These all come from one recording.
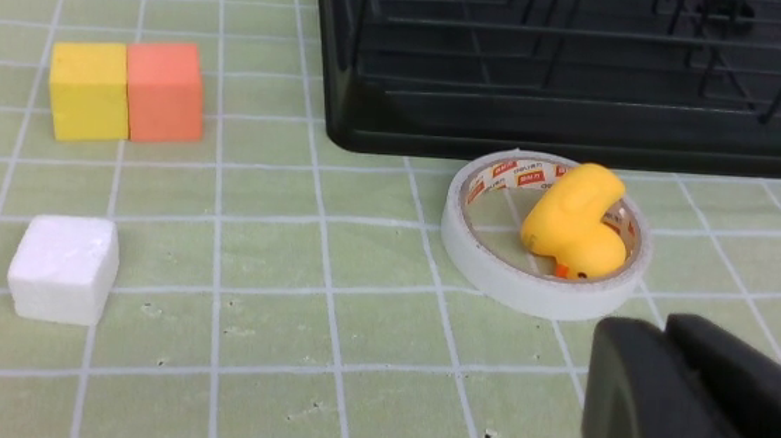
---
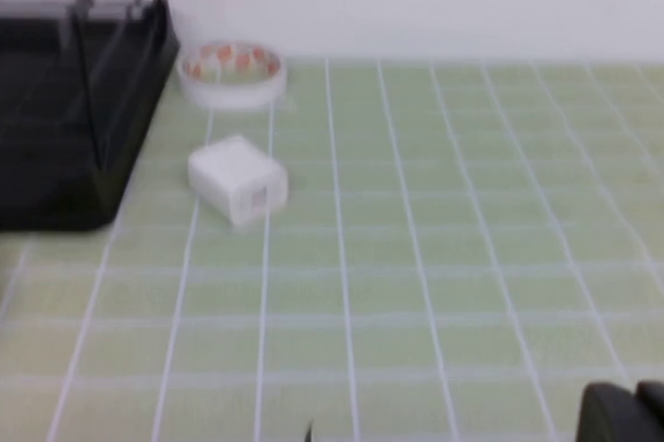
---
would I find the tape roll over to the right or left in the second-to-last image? Right.
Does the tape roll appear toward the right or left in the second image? Left.
